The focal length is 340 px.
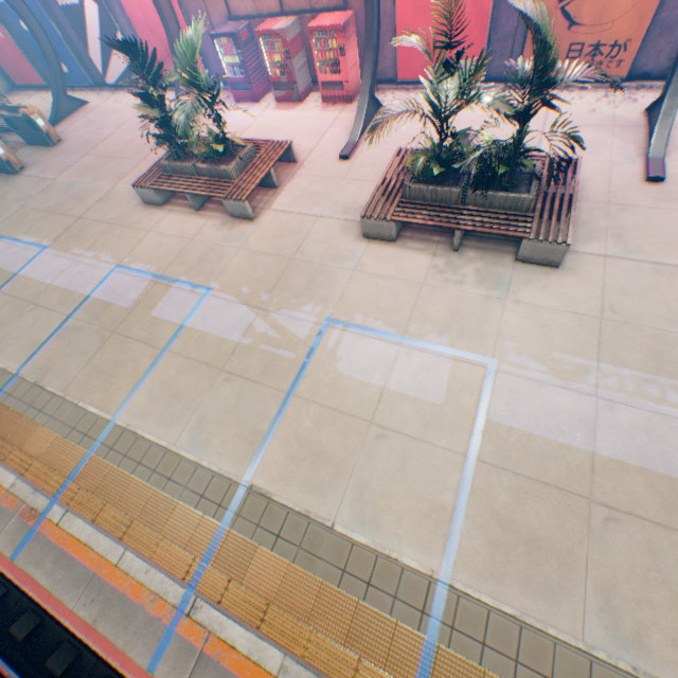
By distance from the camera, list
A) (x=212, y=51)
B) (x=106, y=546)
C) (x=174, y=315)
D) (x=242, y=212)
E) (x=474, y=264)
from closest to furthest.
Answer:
1. (x=106, y=546)
2. (x=474, y=264)
3. (x=174, y=315)
4. (x=242, y=212)
5. (x=212, y=51)

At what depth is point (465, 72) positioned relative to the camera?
5383mm

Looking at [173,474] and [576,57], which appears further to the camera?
[576,57]

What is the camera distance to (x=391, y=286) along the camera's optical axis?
682cm

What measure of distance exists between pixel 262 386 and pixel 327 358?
4.19ft

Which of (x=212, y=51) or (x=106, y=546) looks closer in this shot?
(x=106, y=546)

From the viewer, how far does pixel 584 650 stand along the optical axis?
3.67 metres

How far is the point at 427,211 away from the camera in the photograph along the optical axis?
6984mm

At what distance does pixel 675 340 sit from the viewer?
5273mm

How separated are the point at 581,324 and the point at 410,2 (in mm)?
9946

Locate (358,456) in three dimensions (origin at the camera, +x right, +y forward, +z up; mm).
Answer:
(298, 5148, -1778)

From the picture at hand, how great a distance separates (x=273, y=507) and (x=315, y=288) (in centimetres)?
417

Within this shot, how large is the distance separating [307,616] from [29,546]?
4586 mm

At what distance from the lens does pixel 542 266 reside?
21.2 ft

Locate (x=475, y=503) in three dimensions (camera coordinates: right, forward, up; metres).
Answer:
(1.83, 4.56, -2.22)

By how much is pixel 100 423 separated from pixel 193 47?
8119 millimetres

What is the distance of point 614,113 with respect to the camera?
8.60 meters

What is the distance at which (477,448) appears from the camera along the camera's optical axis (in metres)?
4.92

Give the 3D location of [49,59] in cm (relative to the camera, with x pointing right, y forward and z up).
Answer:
(-1197, 1400, 1153)

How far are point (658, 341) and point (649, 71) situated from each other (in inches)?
325

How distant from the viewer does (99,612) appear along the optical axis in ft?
15.3

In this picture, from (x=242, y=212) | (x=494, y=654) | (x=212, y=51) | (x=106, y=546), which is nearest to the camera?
(x=494, y=654)

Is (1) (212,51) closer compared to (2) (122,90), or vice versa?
(1) (212,51)
